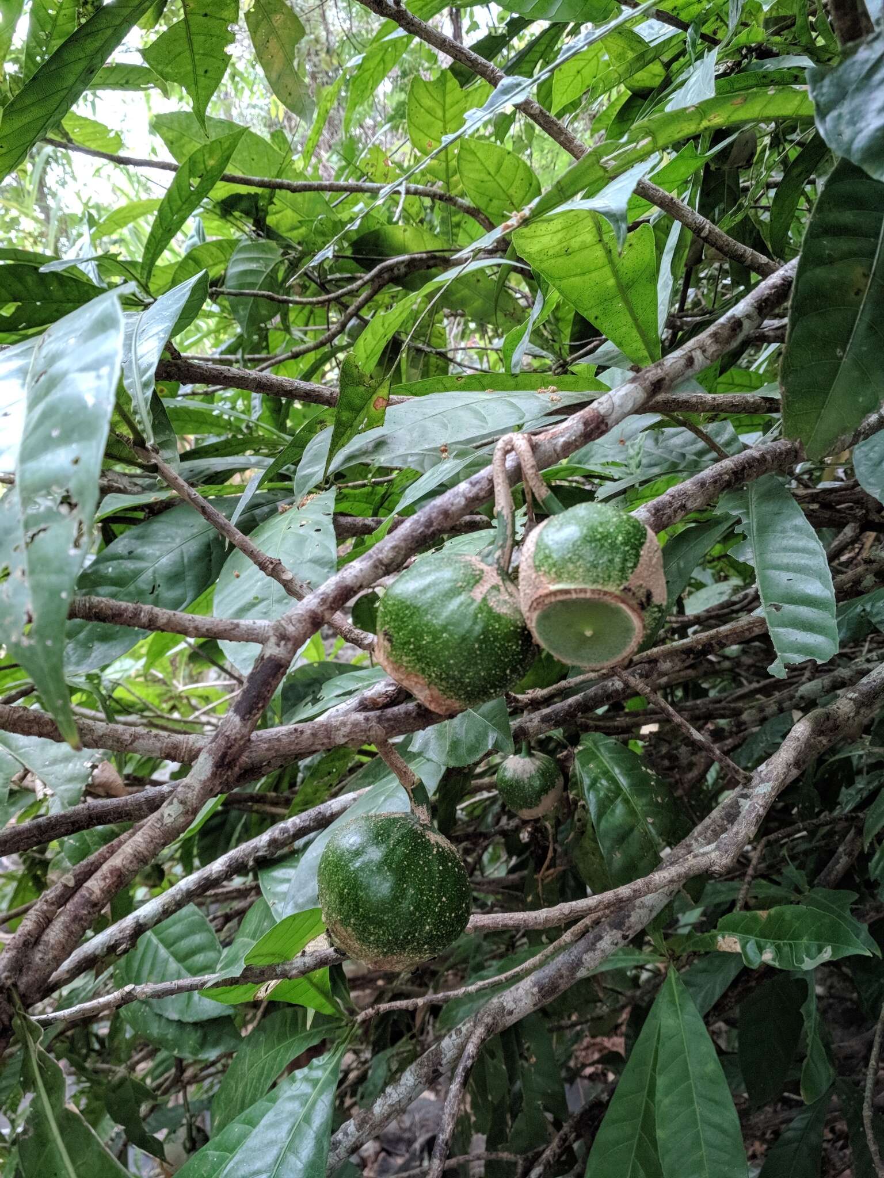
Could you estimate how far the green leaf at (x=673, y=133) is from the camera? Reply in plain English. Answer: In this image, the depth of the green leaf at (x=673, y=133) is roughly 56.5 cm.
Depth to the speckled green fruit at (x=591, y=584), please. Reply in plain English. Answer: From where the picture was taken, the speckled green fruit at (x=591, y=584) is about 46.0 cm away.
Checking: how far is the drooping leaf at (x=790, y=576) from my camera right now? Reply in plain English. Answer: The drooping leaf at (x=790, y=576) appears at a camera distance of 60.1 cm.
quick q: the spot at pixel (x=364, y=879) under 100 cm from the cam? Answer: yes
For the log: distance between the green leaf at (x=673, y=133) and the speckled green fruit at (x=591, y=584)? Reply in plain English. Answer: The segment joining the green leaf at (x=673, y=133) and the speckled green fruit at (x=591, y=584) has a length of 26.9 cm.
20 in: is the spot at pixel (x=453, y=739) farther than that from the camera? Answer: yes
